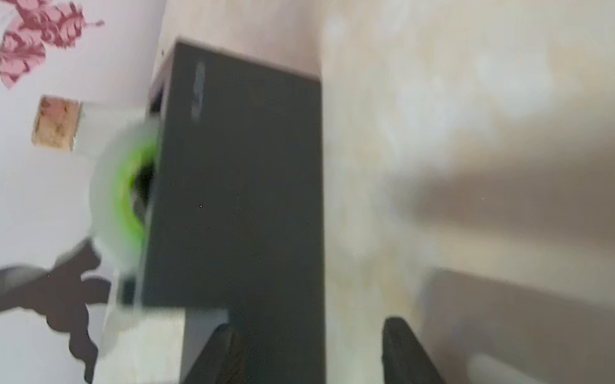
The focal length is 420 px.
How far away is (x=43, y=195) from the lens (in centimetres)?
57.9

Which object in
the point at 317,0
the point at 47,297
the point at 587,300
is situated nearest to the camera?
the point at 587,300

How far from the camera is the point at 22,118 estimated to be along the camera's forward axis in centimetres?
55.3

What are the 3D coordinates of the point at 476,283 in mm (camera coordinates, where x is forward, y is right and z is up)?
(98, 38, -18)

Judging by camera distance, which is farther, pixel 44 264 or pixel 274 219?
pixel 44 264

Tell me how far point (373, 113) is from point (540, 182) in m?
0.060

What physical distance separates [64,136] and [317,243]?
38.3cm

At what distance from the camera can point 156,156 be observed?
0.434ft

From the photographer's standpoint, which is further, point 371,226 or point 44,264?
point 44,264

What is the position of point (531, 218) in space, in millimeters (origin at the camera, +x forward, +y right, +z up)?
(87, 46, -4)

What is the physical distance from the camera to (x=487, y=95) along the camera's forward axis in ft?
0.319

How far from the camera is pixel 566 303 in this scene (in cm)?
8.1

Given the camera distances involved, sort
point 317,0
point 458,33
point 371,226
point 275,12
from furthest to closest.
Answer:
point 275,12
point 317,0
point 371,226
point 458,33

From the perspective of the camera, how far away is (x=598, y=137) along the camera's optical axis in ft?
0.250

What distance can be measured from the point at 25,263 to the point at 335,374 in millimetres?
584

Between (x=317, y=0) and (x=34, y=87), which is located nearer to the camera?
(x=317, y=0)

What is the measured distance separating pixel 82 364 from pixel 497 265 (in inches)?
26.63

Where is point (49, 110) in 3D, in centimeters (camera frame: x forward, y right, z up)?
(42.2, -26.2, 7.9)

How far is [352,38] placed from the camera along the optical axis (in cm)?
15.1

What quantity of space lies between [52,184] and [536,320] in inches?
24.93

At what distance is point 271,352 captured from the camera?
13.7cm

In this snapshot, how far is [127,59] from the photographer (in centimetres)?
60.3

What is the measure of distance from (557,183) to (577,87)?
18 millimetres
